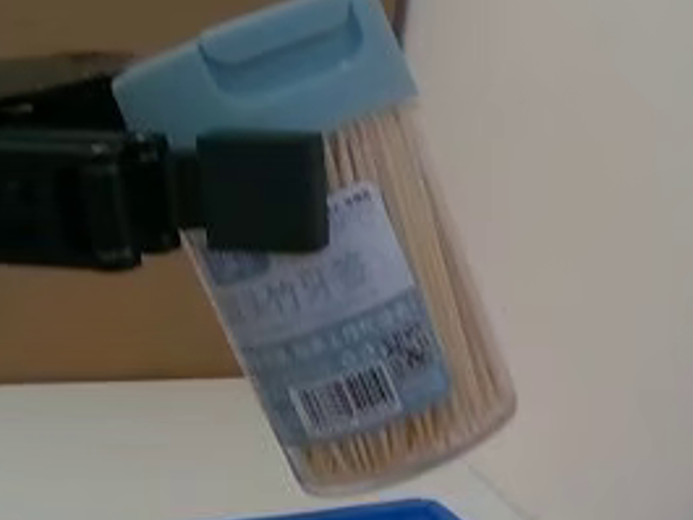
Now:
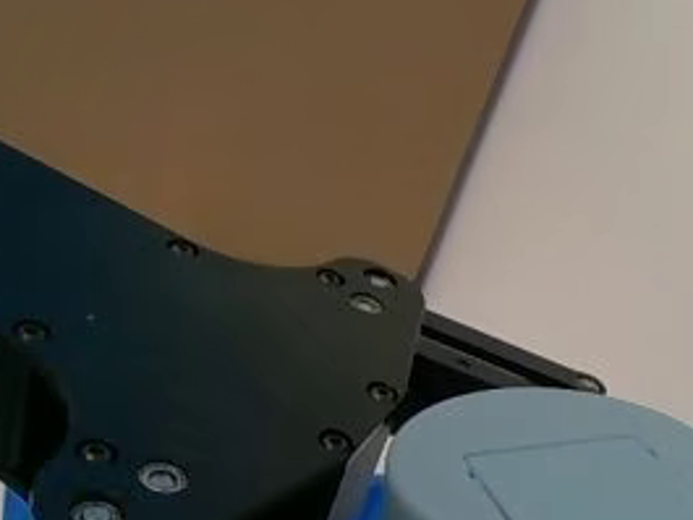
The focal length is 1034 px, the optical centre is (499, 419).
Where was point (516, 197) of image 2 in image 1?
hidden
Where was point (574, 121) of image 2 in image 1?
[451, 159]
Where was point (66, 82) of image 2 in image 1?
out of view
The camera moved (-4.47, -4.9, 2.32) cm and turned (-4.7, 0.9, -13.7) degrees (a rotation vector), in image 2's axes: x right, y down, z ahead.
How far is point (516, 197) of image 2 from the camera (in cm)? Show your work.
Match in image 1: hidden, so can't triangulate
Estimated depth ≈ 76.9 cm
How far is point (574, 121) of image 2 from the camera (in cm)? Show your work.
Match in image 1: (451, 159)
Lens distortion: small
With the camera's turn undone = (451, 159) rotated by (4.7, -0.9, 13.7) degrees = (508, 61)
Disparity in x = 508 − 574 = -66 px
Pixels from centre = 508 − 499 = 9 px
Depth = (focal length × move right − pixels from centre × move ahead) ÷ disparity = (1034 × (-4.47) − 9 × 2.32) ÷ (-66) = (-4621.98 − 20.88) ÷ (-66) = -4642.86 ÷ (-66) = 70.3 cm
